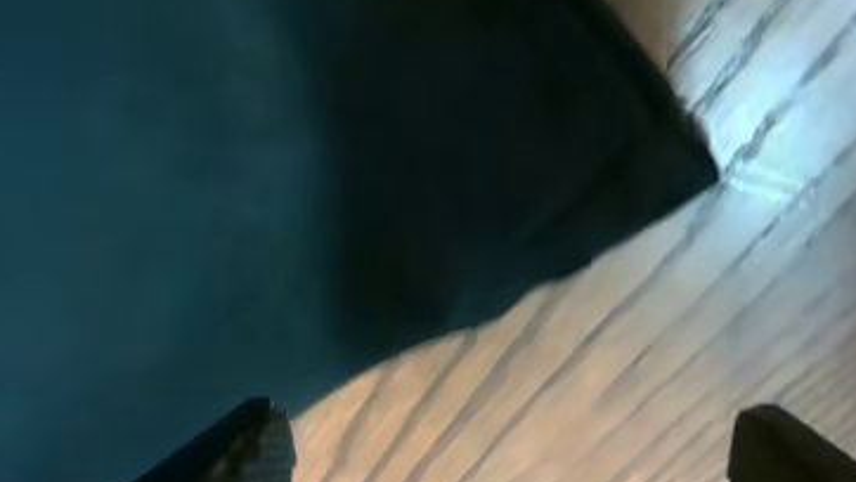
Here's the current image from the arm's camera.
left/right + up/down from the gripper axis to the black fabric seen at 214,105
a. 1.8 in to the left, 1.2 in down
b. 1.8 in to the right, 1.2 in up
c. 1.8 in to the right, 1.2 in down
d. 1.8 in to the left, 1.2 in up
d
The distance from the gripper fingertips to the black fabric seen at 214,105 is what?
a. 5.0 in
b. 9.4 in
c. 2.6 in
c
